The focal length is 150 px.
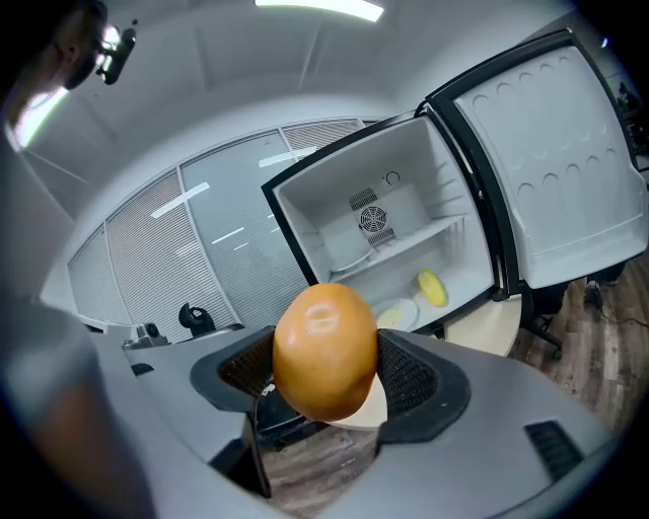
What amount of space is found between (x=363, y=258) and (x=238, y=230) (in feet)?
3.859

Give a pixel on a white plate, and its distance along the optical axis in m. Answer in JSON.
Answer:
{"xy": [397, 314], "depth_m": 0.344}

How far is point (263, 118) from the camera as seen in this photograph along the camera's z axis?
1.283 meters

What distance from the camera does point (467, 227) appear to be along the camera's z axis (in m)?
0.274

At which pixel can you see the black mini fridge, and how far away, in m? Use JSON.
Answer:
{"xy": [406, 202], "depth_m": 0.433}

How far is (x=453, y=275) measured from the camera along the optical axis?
364 millimetres

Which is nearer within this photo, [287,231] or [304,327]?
[304,327]

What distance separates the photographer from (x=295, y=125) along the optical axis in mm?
1374

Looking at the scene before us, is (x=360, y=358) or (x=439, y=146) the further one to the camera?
(x=439, y=146)

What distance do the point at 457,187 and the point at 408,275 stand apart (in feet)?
0.990

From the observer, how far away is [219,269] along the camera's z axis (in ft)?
3.568

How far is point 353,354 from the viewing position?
66 mm

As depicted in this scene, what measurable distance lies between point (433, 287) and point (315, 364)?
0.371 meters

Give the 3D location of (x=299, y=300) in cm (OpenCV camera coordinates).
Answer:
(-1.6, 2.6, 8.8)

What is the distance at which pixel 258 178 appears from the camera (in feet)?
4.072

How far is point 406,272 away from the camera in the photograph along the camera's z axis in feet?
1.533

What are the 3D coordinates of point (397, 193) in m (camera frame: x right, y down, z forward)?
(0.222, -0.197, 0.435)

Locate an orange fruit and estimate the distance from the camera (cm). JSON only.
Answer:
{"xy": [326, 349], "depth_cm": 6.4}

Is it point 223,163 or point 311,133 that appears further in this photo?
point 311,133

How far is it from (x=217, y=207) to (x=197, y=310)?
0.847m
